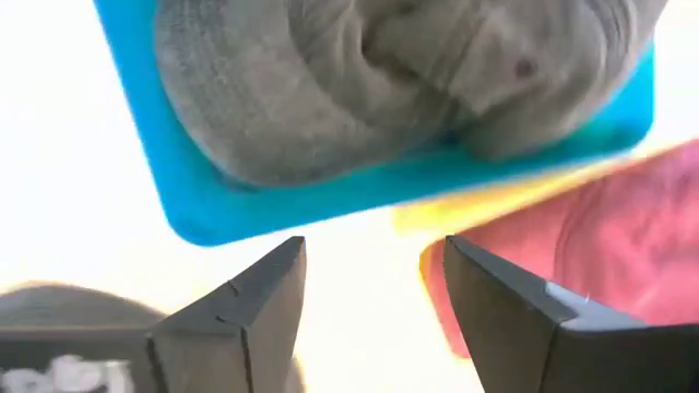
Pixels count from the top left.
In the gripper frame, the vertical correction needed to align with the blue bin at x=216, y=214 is 0.034 m down.
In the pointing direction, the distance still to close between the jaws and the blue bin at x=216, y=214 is 0.112 m.
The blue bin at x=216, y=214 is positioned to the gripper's left.
